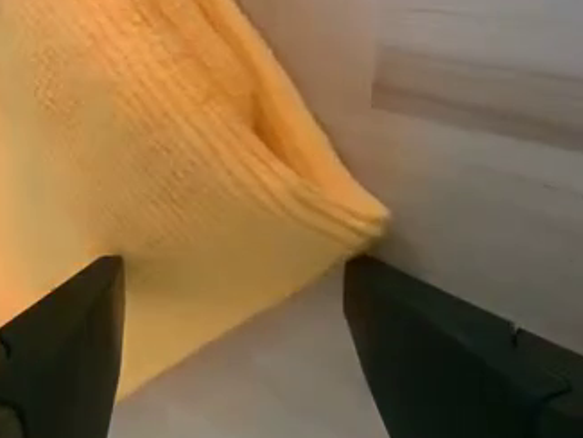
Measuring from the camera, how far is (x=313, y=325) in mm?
110

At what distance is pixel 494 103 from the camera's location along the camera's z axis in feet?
0.269

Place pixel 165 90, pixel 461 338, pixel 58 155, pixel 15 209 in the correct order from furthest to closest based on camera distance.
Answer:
1. pixel 15 209
2. pixel 58 155
3. pixel 165 90
4. pixel 461 338

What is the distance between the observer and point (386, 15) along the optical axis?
8.7 centimetres

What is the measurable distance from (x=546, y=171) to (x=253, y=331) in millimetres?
63

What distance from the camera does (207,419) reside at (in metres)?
0.133

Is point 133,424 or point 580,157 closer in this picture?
point 580,157

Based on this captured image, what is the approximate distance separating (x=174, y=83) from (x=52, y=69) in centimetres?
2.9

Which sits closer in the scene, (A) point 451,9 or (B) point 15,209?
(A) point 451,9

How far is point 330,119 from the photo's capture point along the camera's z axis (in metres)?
0.097

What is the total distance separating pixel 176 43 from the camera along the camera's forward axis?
100mm

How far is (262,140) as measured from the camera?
0.336 feet

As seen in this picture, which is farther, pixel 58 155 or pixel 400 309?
pixel 58 155

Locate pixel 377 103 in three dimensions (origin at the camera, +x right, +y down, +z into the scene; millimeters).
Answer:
(13, -18, 91)

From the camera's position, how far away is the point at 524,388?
0.067m

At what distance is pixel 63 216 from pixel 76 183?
11 mm

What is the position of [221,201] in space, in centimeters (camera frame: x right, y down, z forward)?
(-1.2, -0.3, 10.1)

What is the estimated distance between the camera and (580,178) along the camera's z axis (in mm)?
79

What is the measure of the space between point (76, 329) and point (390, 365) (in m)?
0.048

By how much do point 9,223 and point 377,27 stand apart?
0.106 meters

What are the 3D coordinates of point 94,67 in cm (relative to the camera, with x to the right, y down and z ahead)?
(-3.6, -2.8, 10.2)

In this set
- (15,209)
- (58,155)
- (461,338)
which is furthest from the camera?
(15,209)
